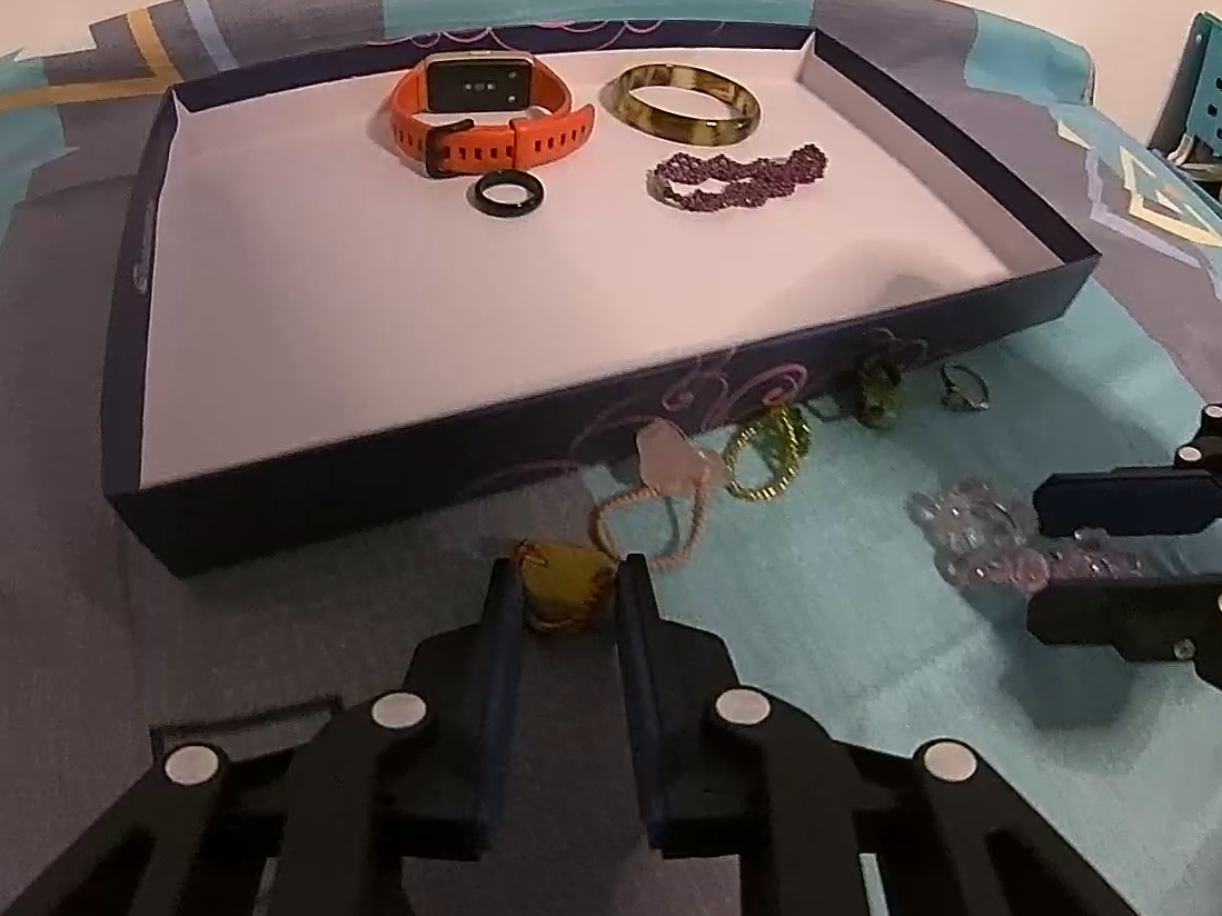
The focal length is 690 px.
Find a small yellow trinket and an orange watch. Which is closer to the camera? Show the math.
Small yellow trinket: at (568, 583), depth ≈ 12.6 cm
Orange watch: at (494, 81), depth ≈ 23.9 cm
Depths: 12.6 < 23.9
Closer: small yellow trinket
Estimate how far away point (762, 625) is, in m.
0.130
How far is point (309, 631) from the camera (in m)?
0.120
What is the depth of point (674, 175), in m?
0.225
